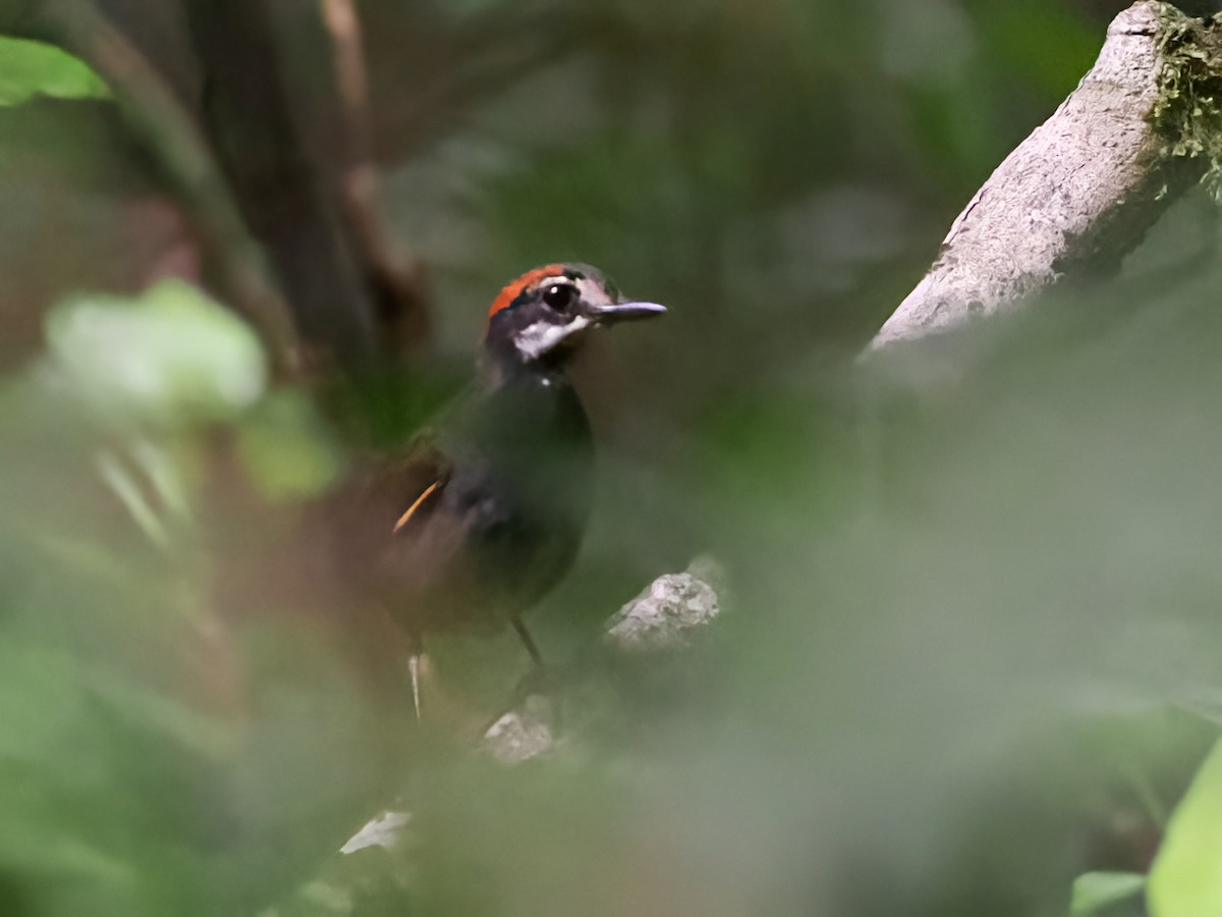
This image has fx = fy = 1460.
What's the z-distance of the point at (614, 625) from the camera?
[A] 18 cm
[B] 10 cm
[C] 5 cm
[D] 35 cm
Answer:
D
in the picture how much farther away the point at (700, 16) is than the bird at (491, 472)
[A] 6 cm
[B] 11 cm
Answer:
B
i need the depth for the green leaf at (157, 356)
[A] 41 cm
[B] 26 cm
Answer:
A
Estimate the distance between the camera and the point at (365, 137).
[A] 53 cm
[B] 33 cm
[C] 86 cm
Answer:
A
At what distance from the camera does the point at (891, 712) appear?
[A] 27 cm
[B] 18 cm
Answer:
A
Checking: how far is the bird at (491, 472) from the green leaf at (157, 356)?
[A] 11 cm
[B] 7 cm
Answer:
A
Give me the direct distance from the point at (614, 625) to the point at (365, 137).
[A] 6 cm
[B] 12 cm
[C] 26 cm
Answer:
C
